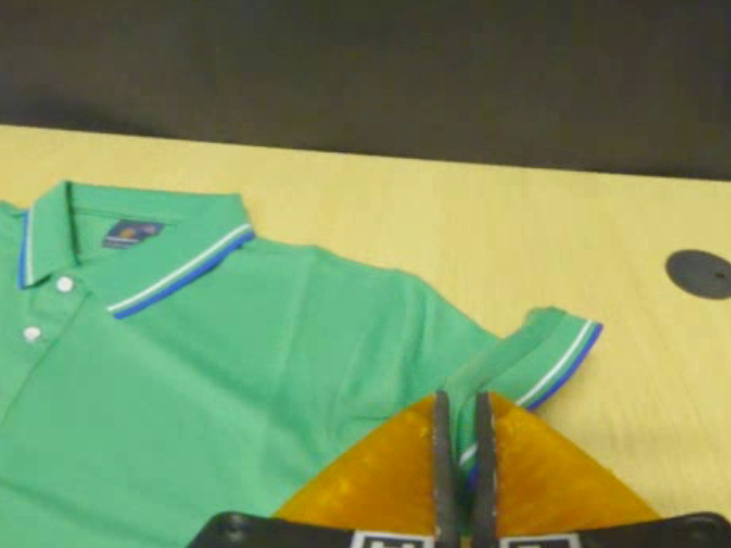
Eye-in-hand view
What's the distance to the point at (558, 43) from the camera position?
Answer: That's 30.2 cm.
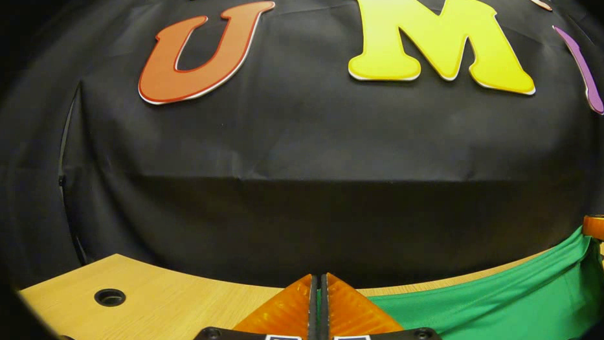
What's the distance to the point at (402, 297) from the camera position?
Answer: That's 20.1 cm.
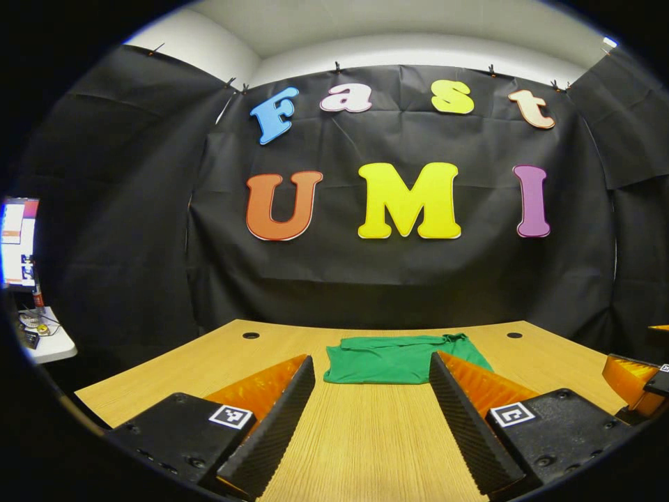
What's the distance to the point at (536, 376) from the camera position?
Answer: That's 24.7 cm.
